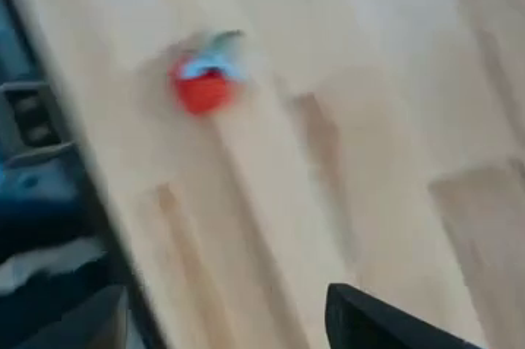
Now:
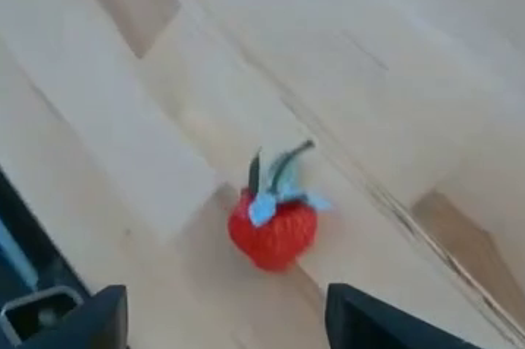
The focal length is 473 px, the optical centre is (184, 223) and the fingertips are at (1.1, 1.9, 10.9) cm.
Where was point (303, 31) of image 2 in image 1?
out of view
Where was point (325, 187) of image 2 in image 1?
[246, 66]
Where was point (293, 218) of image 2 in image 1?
[211, 82]
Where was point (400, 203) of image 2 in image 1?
[289, 93]
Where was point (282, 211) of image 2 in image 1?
[205, 74]
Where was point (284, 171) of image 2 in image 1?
[220, 47]
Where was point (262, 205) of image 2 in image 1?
[196, 66]
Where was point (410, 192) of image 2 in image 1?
[298, 88]
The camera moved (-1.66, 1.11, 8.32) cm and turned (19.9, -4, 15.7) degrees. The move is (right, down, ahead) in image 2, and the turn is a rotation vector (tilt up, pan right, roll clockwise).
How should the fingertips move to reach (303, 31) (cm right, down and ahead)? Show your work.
Match in image 1: out of view, so can't triangulate
Depth by eye ≈ 19.3 cm
Right of the camera = (x - centre x) * depth / focal length = (303 - 184) * 19.3 / 473 = 4.9 cm
Down from the camera = (y - centre y) * depth / focal length = (31 - 223) * 19.3 / 473 = -7.8 cm
Offset = (right, down, depth) - fingertips = (4.9, -7.8, 19.3) - (1.1, 1.9, 10.9) = (3.8, -9.7, 8.4) cm
Would the fingertips close on that exact spot? no
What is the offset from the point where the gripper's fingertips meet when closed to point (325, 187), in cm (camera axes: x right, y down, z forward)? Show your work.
Match in image 1: (246, 66)
Lens distortion: small
With the camera's turn undone = (246, 66) rotated by (-19.9, 4, -15.7) degrees = (254, 219)
Parallax in x = 254 - 325 = -71 px
Pixels from centre = 254 - 184 = 70 px
Depth = (focal length * move right - pixels from centre * move ahead) / parallax = (473 * (-1.66) - 70 * 8.32) / (-71) = (-785.18 - 582.4) / (-71) = -1367.58 / (-71) = 19.3 cm
Right of the camera = (x - centre x) * depth / focal length = (325 - 184) * 19.3 / 473 = 5.8 cm
Down from the camera = (y - centre y) * depth / focal length = (187 - 223) * 19.3 / 473 = -1.5 cm
Offset = (right, down, depth) - fingertips = (5.8, -1.5, 19.3) - (1.1, 1.9, 10.9) = (4.7, -3.4, 8.4) cm
Would the fingertips close on that exact spot? no
